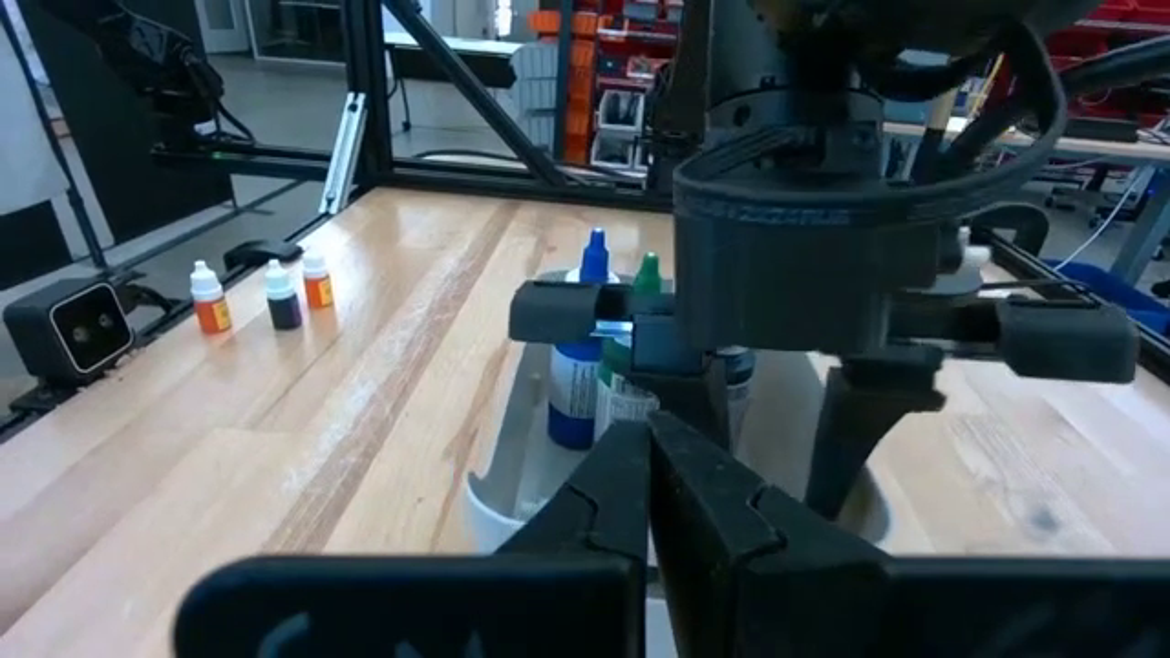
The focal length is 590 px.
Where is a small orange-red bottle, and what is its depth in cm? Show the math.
Pixel: (212, 313)
Edge pixels: (198, 262), (217, 331)
Size in pixels = √((217 − 198)² + (331 − 262)²) = 72 px
Real size ≈ 4.8 cm
Distance from the camera = focal length × real size / size in pixels = 590 × 4.8 / 72 = 39.3 cm
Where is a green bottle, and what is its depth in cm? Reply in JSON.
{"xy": [627, 403], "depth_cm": 27.8}
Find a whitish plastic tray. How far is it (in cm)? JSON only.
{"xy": [531, 466], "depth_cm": 31.0}
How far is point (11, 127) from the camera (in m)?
1.902
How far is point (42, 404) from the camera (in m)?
0.324
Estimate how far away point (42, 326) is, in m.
0.319
